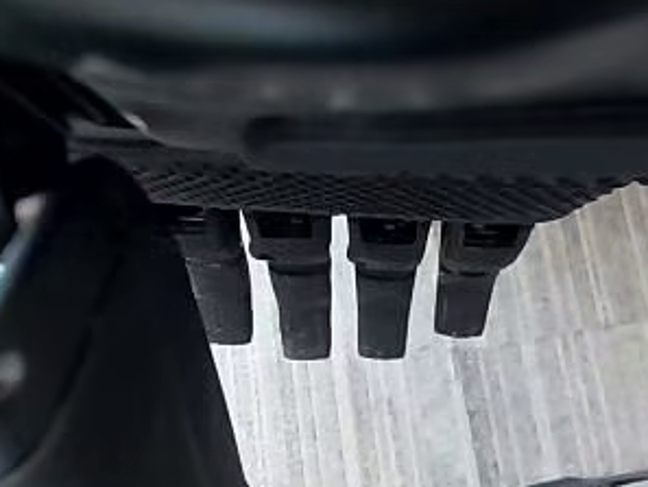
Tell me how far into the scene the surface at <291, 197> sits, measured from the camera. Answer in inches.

3.3 inches

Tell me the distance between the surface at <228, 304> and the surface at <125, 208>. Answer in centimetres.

9.1 centimetres

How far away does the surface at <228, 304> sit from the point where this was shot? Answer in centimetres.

15.1 centimetres

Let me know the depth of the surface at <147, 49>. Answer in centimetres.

5.1 centimetres

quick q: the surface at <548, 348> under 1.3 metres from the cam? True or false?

true

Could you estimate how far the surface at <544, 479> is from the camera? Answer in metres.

0.604 metres

